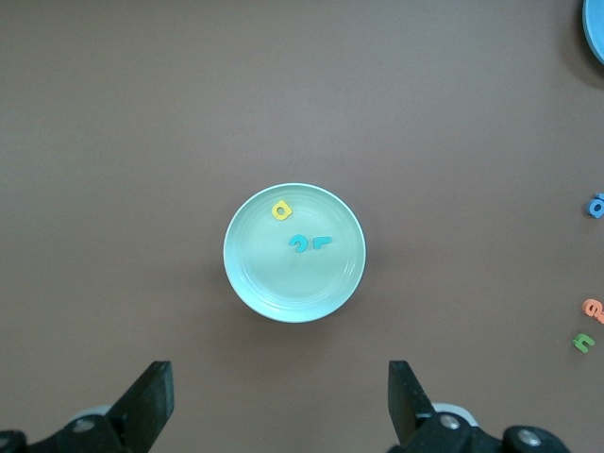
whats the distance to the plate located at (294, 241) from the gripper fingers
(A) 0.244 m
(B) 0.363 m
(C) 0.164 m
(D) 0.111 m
(B) 0.363 m

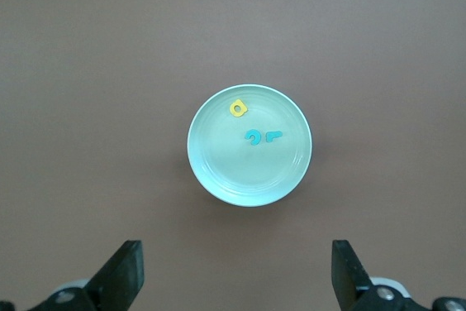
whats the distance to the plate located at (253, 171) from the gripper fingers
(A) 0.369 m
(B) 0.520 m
(A) 0.369 m

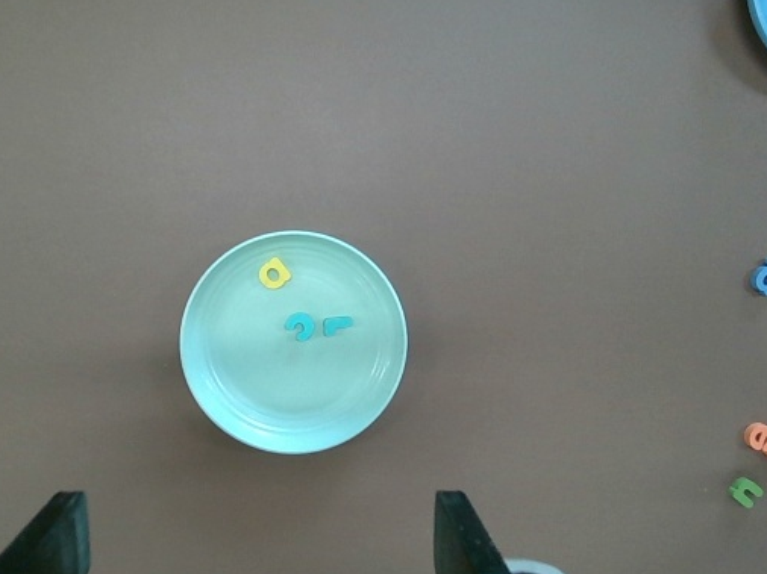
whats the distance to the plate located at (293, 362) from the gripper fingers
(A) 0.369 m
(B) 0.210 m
(A) 0.369 m

